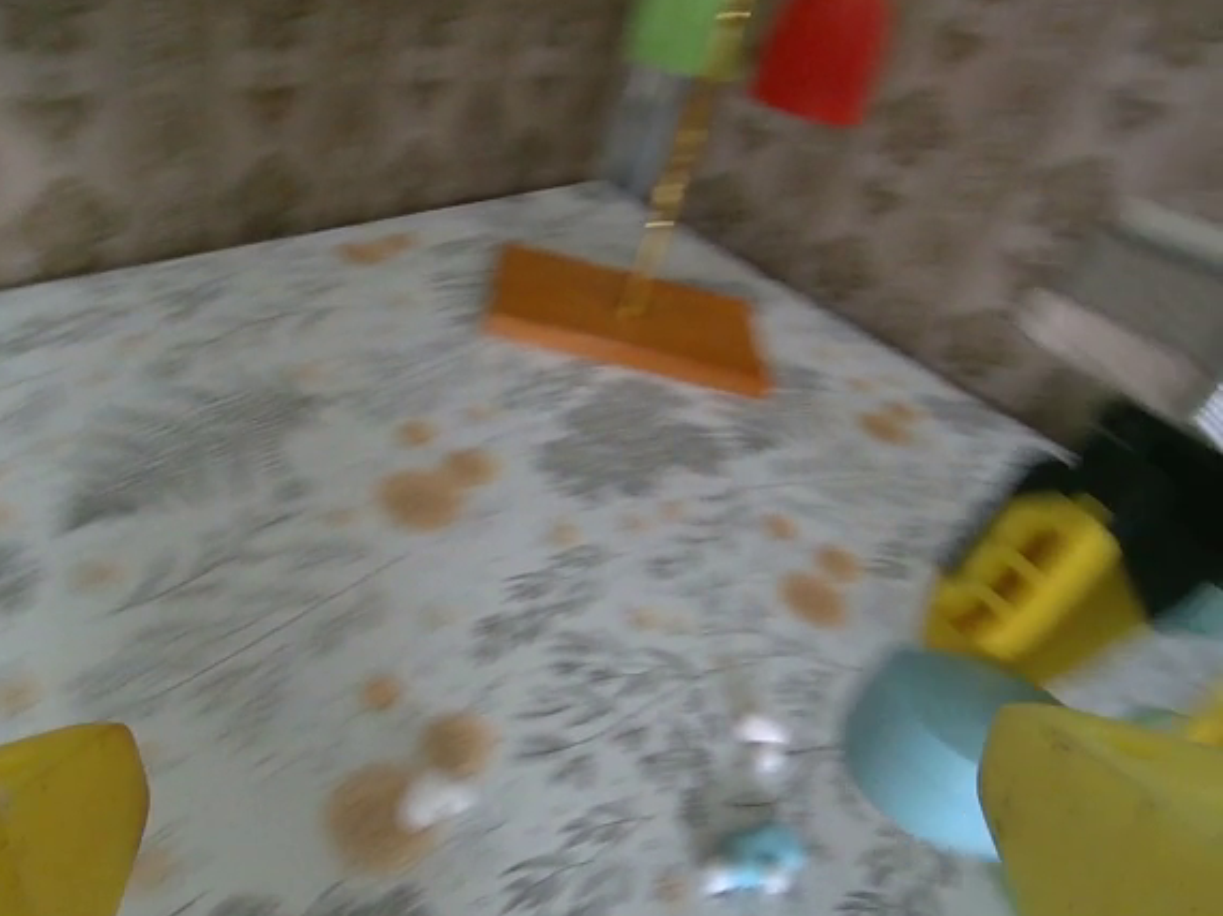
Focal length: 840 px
Could the gripper sweep through the whole right half of the photo and hit the pale blue case at pixel (934, 749)? Format: JSON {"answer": "yes"}
Is the claim 'the pale blue case at pixel (934, 749) is not on the right side of the photo' correct? Format: JSON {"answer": "no"}
